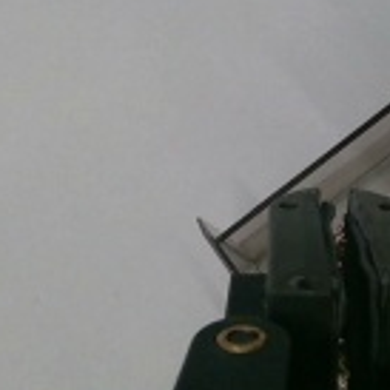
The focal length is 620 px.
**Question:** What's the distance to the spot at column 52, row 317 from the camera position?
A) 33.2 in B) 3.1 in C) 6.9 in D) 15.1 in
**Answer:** C) 6.9 in

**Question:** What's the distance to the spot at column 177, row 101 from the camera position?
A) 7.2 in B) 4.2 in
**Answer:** A) 7.2 in

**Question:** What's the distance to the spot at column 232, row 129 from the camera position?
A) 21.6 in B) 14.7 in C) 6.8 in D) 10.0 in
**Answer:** C) 6.8 in

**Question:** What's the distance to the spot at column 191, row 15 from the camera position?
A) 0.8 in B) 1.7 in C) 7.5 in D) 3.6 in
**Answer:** C) 7.5 in

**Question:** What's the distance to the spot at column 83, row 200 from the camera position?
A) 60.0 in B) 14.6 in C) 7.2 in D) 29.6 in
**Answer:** C) 7.2 in

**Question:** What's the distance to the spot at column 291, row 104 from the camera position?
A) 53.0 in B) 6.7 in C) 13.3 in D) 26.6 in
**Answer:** B) 6.7 in

